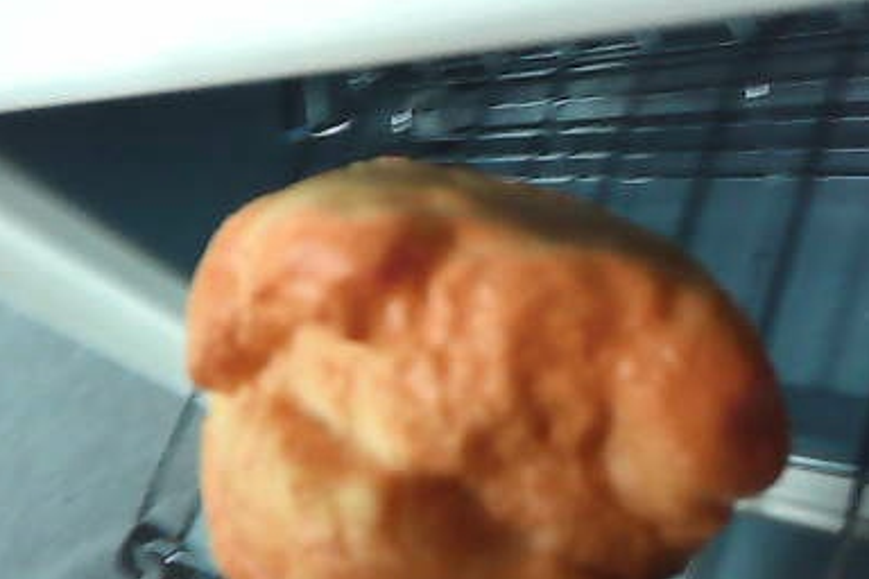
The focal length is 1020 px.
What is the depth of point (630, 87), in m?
0.311
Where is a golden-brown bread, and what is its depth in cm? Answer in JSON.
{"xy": [494, 408], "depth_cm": 7.7}
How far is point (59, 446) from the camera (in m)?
0.470
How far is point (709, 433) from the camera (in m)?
0.078
